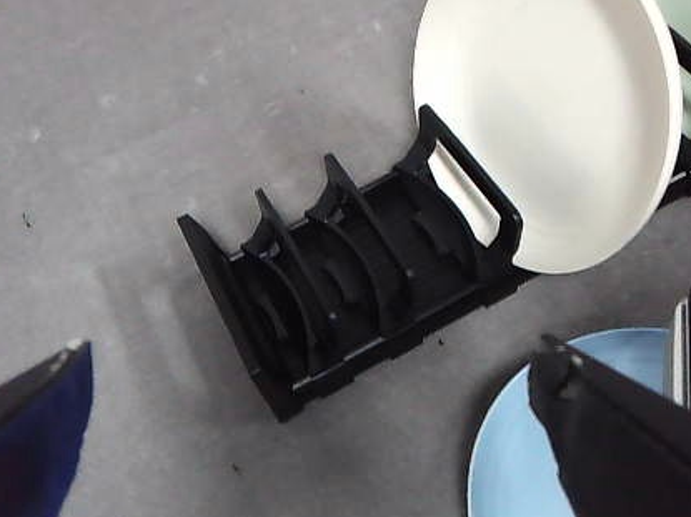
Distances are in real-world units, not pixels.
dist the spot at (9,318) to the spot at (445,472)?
about 32.0 cm
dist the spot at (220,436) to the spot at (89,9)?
about 43.4 cm
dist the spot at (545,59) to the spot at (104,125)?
about 36.0 cm
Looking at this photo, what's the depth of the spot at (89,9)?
about 68.5 cm
